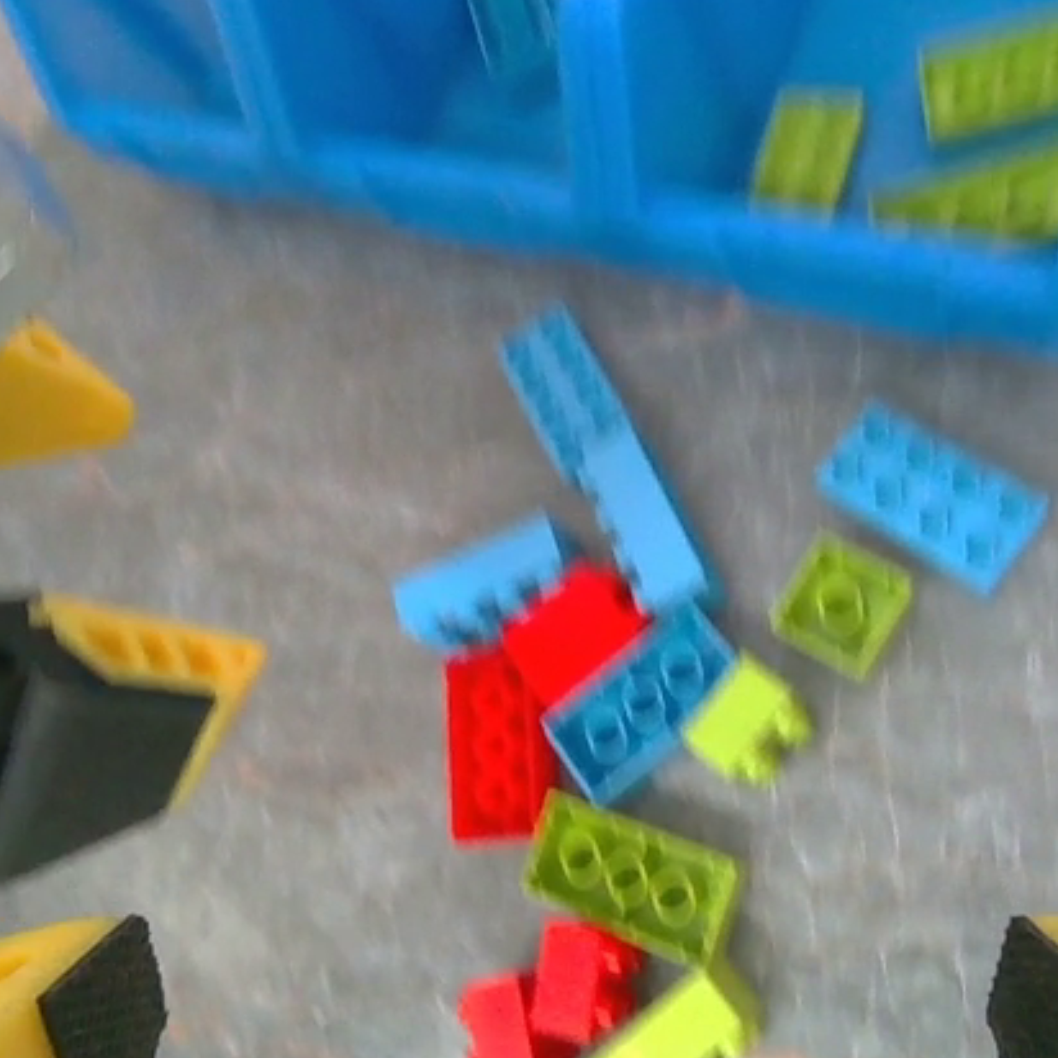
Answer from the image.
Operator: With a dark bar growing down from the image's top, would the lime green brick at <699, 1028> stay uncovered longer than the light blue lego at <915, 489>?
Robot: Yes.
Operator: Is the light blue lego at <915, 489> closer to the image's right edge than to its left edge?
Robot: Yes.
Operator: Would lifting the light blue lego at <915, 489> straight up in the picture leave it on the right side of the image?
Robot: Yes.
